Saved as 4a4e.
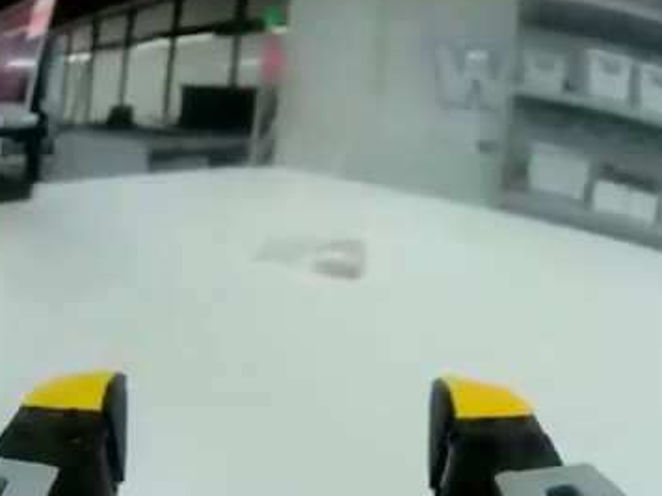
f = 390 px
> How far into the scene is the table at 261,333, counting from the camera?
0.3 metres
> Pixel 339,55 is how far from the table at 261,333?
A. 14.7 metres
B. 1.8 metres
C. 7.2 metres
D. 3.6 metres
D.
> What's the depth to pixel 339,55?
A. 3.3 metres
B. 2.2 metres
A.
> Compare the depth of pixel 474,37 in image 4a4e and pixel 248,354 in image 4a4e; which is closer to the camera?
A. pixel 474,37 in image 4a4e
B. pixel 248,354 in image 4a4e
B.
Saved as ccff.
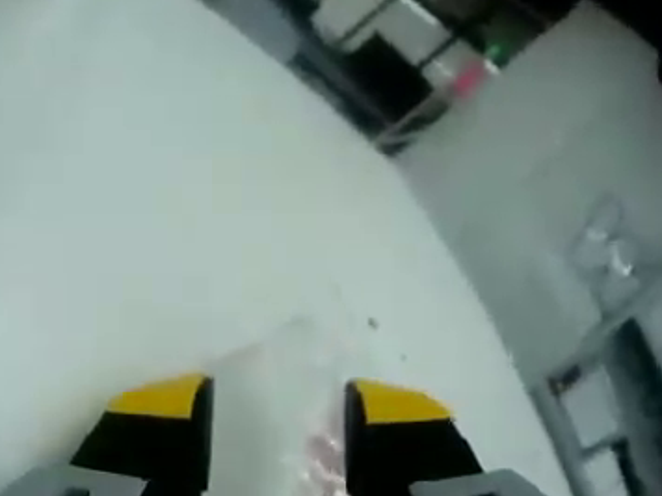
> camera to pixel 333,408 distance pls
0.2 metres
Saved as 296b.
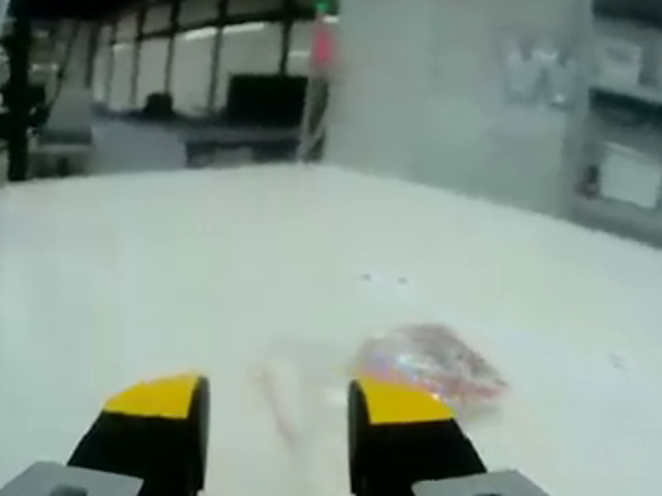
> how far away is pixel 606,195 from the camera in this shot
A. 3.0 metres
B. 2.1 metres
B.
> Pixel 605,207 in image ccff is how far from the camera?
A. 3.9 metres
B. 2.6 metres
B.
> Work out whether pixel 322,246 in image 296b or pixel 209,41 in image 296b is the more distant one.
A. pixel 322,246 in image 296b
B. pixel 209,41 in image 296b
B.
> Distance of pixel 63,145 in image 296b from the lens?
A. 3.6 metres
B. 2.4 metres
B.
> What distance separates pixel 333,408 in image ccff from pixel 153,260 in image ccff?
0.1 metres
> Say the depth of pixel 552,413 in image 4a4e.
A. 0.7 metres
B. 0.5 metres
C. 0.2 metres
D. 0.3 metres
C.
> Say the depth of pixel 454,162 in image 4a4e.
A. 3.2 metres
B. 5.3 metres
A.
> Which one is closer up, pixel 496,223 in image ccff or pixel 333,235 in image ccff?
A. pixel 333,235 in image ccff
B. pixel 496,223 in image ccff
A.
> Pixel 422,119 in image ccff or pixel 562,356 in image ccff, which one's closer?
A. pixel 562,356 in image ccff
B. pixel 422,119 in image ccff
A.
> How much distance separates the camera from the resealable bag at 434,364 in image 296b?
0.2 metres
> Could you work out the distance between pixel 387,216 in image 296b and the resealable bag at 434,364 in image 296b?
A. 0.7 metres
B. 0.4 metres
B.
